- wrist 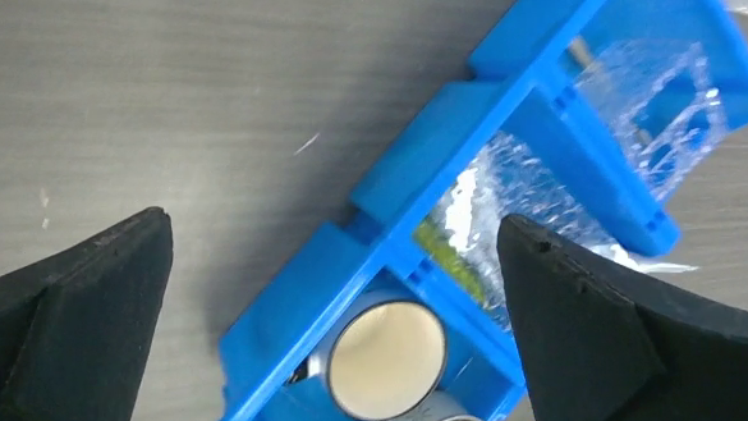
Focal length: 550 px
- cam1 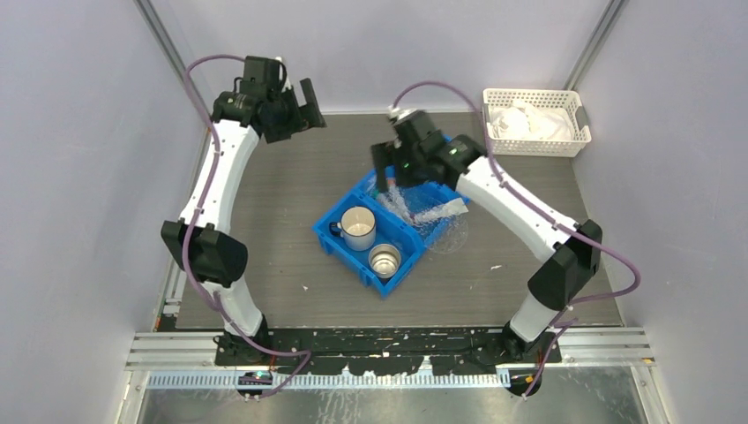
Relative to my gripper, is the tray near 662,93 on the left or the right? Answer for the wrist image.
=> Pretty sure it's right.
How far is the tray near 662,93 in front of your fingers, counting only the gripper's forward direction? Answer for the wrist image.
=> 25.1 cm forward.
